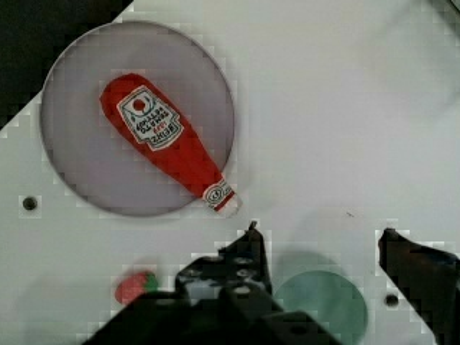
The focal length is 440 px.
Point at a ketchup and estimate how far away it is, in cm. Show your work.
Location: (147, 118)
Opposite edges: (111, 83), (237, 209)
Apparent span = √((237 − 111)² + (209 − 83)²) = 178 px
Actual span ≈ 21.9 cm
Depth = focal length × actual span / apparent span = 440 × 21.9 / 178 = 54.1 cm
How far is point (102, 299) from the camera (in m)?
0.565
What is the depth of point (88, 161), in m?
0.547
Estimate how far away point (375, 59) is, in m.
0.576
